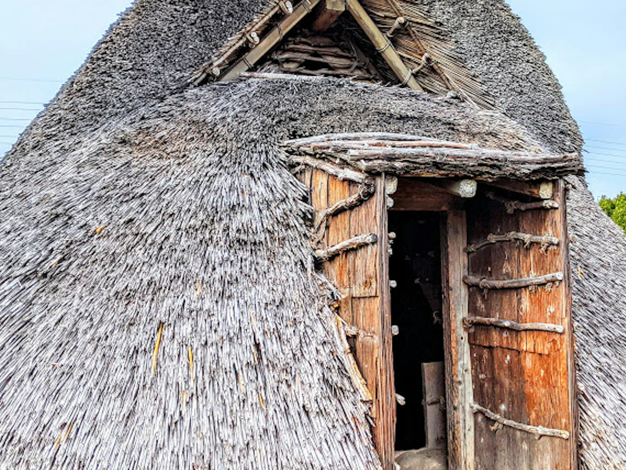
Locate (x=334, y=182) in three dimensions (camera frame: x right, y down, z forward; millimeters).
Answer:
(154, -372, 3940)

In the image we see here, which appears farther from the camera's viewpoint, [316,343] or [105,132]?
[105,132]

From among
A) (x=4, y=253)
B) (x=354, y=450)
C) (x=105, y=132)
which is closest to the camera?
(x=354, y=450)

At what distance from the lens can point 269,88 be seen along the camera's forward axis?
17.3ft

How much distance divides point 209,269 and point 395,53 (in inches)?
142

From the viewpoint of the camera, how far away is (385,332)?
11.1ft

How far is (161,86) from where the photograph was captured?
571 centimetres

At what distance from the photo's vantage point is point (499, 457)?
4.32m

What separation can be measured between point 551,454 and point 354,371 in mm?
1498

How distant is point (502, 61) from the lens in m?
7.13

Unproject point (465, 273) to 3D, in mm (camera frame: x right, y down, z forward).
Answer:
(1289, 325, 4696)

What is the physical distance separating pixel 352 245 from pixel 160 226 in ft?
4.54

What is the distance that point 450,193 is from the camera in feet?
15.1

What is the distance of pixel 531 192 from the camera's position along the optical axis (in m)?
3.87

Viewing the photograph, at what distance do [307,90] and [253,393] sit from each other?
301cm

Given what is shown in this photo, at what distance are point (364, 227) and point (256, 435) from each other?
1.38 m

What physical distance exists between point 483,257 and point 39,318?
3.26 m

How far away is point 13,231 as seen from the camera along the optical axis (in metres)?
4.73

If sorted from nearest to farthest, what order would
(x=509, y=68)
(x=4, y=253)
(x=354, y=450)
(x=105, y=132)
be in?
1. (x=354, y=450)
2. (x=4, y=253)
3. (x=105, y=132)
4. (x=509, y=68)

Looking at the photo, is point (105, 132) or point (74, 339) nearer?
point (74, 339)

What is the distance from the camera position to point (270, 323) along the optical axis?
3594 mm

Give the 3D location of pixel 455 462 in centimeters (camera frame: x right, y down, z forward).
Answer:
(118, 187, 468)
